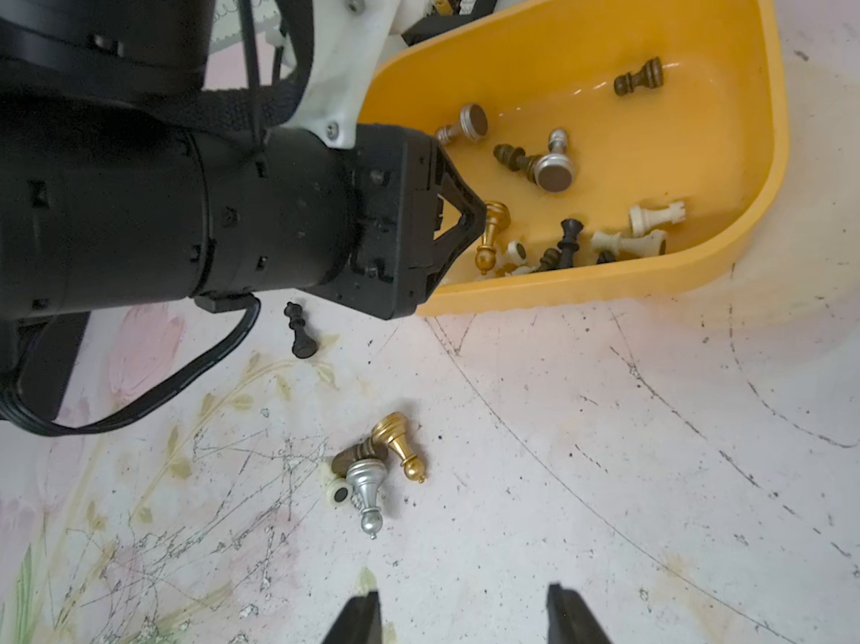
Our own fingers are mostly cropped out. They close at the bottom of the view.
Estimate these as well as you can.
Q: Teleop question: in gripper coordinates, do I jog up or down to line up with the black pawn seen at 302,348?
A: Down.
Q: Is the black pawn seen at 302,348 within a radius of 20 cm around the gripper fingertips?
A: No.
